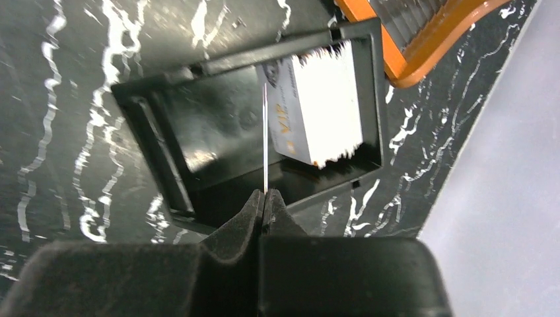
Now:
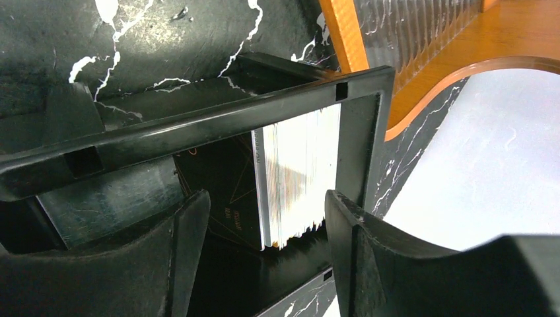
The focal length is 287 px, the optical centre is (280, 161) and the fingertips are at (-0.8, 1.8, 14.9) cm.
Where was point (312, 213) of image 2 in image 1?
[342, 141]
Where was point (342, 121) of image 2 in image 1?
[355, 65]
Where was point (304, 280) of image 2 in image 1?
[338, 184]
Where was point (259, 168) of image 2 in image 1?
[295, 94]
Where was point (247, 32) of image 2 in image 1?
[281, 23]
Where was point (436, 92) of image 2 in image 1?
[455, 36]
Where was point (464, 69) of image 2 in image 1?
[480, 8]
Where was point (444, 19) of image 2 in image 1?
out of view
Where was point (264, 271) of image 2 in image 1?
[310, 183]
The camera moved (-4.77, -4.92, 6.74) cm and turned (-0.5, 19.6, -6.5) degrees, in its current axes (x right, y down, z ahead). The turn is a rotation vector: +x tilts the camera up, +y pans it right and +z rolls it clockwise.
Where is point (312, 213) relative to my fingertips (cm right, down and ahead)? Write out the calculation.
Same point in image 1: (342, 141)
Lens distortion: small
Without the rotation = (342, 141) rotated by (0.5, -19.6, 6.5) degrees = (245, 140)
Shift in y = 140 − 213 = -73 px
Pixels from centre = 140 − 161 = -21 px
Depth = (focal length × move down − pixels from centre × move ahead) / shift = (287 × (-4.92) − (-21) × 6.74) / (-73) = (-1412.04 − (-141.54)) / (-73) = -1270.5 / (-73) = 17.4 cm
Right of the camera = (x − centre x) × depth / focal length = (312 − 280) × 17.4 / 287 = 1.9 cm
Down from the camera = (y − centre y) × depth / focal length = (213 − 161) × 17.4 / 287 = 3.2 cm
From the fingertips = (right, down, depth) − fingertips = (1.9, 3.2, 17.4) − (-0.8, 1.8, 14.9) = (2.7, 1.4, 2.5) cm
Is that point where the fingertips would close? no
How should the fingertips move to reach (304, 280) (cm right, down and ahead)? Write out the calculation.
Same point in image 1: (338, 184)
Lens distortion: small
Without the rotation = (338, 184) rotated by (0.5, -19.6, 6.5) degrees = (236, 182)
Shift in y = 182 − 280 = -98 px
Pixels from centre = 182 − 161 = 21 px
Depth = (focal length × move down − pixels from centre × move ahead) / shift = (287 × (-4.92) − 21 × 6.74) / (-98) = (-1412.04 − 141.54) / (-98) = -1553.58 / (-98) = 15.9 cm
Right of the camera = (x − centre x) × depth / focal length = (304 − 280) × 15.9 / 287 = 1.3 cm
Down from the camera = (y − centre y) × depth / focal length = (280 − 161) × 15.9 / 287 = 6.6 cm
From the fingertips = (right, down, depth) − fingertips = (1.3, 6.6, 15.9) − (-0.8, 1.8, 14.9) = (2.1, 4.8, 1.0) cm
Is that point where the fingertips would close? no
